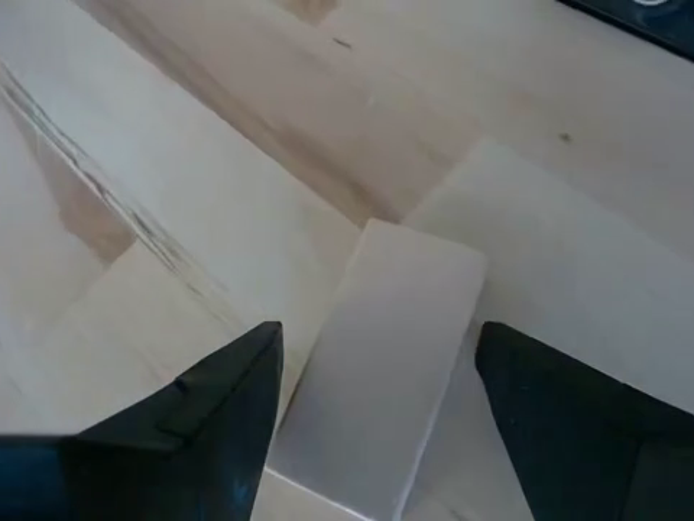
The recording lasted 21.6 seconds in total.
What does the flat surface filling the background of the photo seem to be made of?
It seems to be made of light-coloured wood, or something with a wood-grain look.
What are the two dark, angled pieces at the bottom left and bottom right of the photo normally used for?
They are normally used for gripping and holding objects.
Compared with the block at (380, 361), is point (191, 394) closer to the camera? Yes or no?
Yes
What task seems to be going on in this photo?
A gripper seems to be picking up or putting down a pale rectangular block.
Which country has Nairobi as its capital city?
Kenya
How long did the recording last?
21.6 seconds
